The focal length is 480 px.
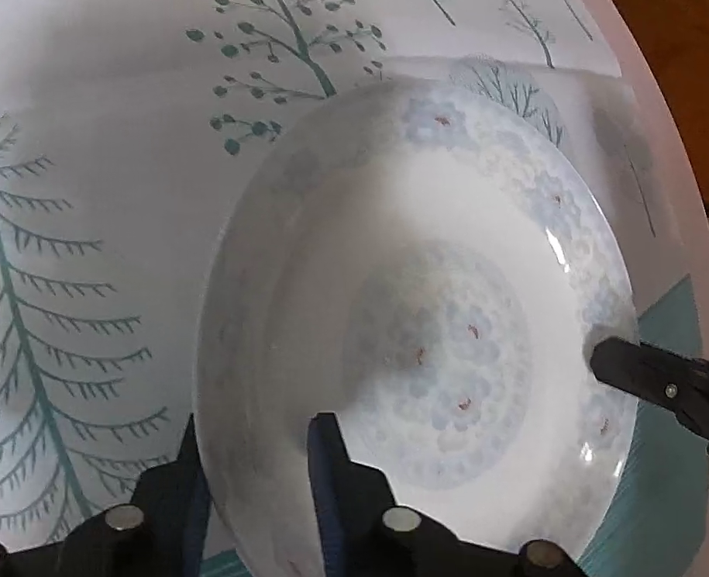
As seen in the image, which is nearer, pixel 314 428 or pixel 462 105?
pixel 314 428

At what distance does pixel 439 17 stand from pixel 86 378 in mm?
208

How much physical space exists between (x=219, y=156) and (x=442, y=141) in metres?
0.072

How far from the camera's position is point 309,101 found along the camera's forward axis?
15.3 cm

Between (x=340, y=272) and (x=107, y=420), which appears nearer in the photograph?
(x=107, y=420)

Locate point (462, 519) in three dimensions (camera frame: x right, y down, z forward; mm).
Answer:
(41, 78, 148)

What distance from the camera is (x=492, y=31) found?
0.215 metres

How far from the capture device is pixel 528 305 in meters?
0.178

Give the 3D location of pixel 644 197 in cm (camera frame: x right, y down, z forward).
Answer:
(19.1, -5.9, 26.4)

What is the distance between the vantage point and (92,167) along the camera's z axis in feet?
0.379

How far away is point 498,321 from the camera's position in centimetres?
17.0

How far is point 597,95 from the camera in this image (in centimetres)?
25.8

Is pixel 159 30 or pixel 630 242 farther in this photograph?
pixel 630 242

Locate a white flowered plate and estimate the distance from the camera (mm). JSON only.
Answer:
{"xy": [421, 357], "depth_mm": 152}

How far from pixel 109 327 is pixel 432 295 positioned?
101 mm

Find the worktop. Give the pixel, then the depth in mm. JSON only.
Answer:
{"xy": [25, 155], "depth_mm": 106}

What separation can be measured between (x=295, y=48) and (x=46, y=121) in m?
0.089

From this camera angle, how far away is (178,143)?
12.9cm

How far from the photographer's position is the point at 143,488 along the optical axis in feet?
0.256
